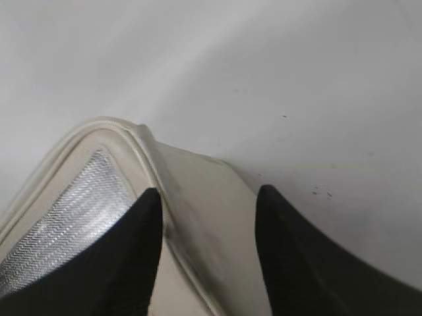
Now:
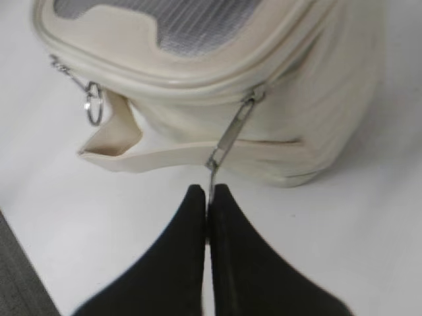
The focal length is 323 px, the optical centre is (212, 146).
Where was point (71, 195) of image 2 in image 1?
out of view
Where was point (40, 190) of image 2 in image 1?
out of view
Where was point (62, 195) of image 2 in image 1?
out of view
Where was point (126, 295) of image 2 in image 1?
on the gripper
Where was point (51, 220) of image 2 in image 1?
out of view
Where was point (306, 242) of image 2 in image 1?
out of view
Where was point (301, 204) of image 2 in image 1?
out of view
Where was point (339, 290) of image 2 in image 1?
out of view
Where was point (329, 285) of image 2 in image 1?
out of view
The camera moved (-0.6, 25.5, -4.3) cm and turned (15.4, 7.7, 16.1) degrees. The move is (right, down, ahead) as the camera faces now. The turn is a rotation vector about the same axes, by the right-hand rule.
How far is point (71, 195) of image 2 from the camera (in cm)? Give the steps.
In image 1: out of view, so can't triangulate
Depth by eye ≈ 25.1 cm
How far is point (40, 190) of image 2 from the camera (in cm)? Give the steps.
In image 1: out of view, so can't triangulate
Depth by eye ≈ 26.7 cm
